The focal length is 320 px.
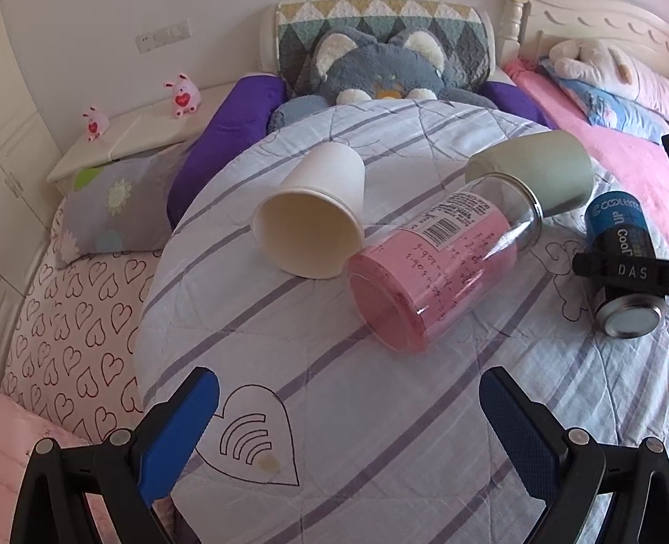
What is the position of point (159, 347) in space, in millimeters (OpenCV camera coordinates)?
(-127, 53, 199)

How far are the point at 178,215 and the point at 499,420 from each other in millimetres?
598

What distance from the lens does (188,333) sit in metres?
0.20

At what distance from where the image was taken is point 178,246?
0.26 meters

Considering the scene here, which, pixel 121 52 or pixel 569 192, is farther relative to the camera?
pixel 121 52

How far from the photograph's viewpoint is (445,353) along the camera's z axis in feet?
0.61

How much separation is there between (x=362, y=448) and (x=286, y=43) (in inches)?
39.92

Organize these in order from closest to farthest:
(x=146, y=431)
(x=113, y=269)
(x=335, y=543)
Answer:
1. (x=146, y=431)
2. (x=335, y=543)
3. (x=113, y=269)

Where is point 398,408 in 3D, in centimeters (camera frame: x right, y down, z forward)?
(3.7, 7.9, 16.8)

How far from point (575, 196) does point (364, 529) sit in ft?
0.94

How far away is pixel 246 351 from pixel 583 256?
255 mm

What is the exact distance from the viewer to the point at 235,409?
6.78 inches

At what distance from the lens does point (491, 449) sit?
147mm

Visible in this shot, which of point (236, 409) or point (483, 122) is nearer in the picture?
point (236, 409)

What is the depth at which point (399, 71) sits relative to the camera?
70.3 cm

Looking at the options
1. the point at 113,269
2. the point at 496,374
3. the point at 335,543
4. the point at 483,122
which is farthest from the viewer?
the point at 113,269

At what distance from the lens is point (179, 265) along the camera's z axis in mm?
240

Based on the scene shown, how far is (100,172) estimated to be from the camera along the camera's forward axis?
84.0cm

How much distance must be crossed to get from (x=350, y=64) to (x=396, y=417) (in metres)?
0.84

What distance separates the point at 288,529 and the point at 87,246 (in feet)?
3.56

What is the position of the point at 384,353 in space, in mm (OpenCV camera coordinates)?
(31, 50, 188)

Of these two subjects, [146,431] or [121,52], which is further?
[121,52]

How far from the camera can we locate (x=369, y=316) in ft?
0.61
